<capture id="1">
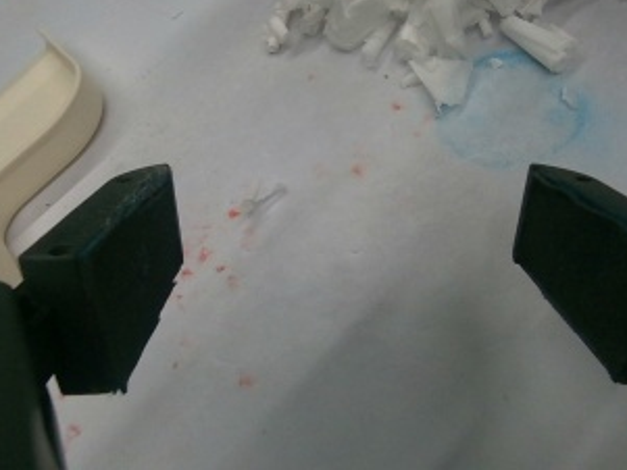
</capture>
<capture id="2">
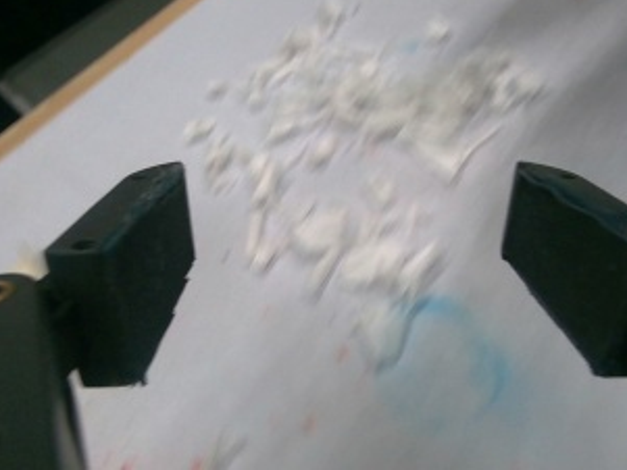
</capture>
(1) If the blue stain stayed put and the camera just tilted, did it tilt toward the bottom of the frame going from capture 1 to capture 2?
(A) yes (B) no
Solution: (B)
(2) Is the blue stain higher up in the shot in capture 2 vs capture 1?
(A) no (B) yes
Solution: (A)
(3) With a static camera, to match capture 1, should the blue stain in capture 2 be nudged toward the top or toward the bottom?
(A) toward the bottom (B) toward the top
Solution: (B)
